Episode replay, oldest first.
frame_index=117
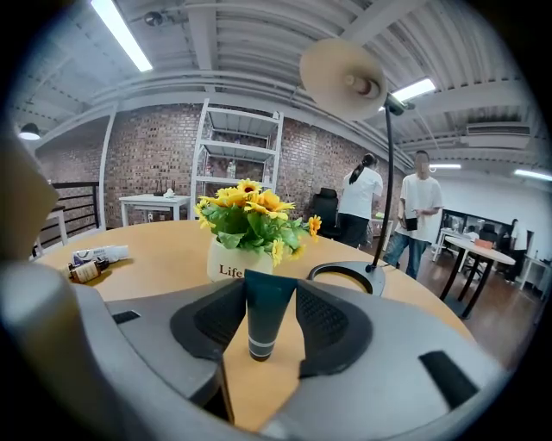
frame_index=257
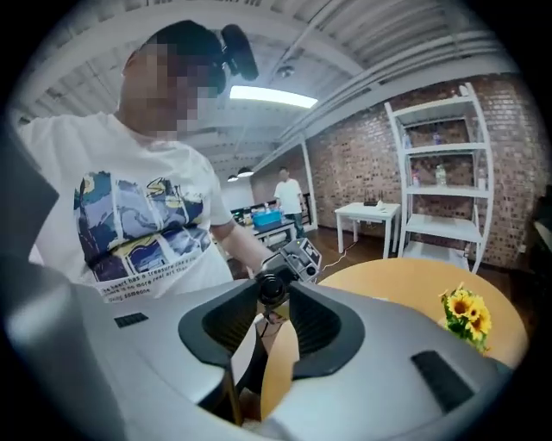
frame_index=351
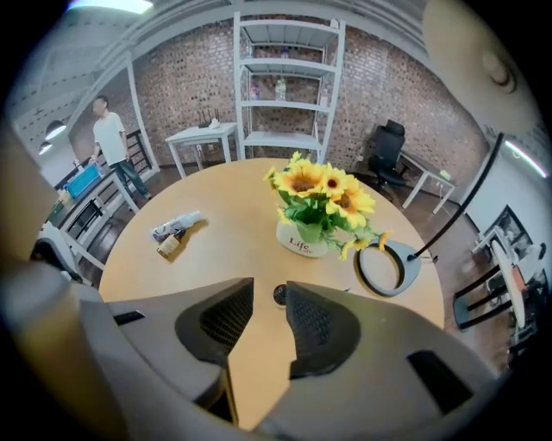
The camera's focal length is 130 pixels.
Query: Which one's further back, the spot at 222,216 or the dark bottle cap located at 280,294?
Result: spot at 222,216
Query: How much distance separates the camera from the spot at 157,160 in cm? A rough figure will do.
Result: 219
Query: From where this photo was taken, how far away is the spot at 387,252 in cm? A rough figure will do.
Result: 27
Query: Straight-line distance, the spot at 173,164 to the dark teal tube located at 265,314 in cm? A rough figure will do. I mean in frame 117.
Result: 251
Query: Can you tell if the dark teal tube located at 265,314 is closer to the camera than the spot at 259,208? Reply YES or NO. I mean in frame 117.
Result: YES
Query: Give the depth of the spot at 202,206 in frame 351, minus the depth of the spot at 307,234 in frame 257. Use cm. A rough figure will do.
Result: -289
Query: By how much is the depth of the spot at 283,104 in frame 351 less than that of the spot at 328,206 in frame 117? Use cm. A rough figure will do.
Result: 115
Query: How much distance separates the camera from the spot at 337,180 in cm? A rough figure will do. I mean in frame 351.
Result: 16
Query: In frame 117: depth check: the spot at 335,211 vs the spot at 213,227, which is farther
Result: spot at 335,211
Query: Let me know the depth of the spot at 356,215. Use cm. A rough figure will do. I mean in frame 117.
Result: 130
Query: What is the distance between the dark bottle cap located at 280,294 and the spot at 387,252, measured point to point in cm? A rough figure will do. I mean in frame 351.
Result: 31
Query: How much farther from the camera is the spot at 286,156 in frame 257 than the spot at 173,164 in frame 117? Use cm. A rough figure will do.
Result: 232
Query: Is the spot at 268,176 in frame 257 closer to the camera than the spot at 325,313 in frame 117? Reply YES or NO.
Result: NO
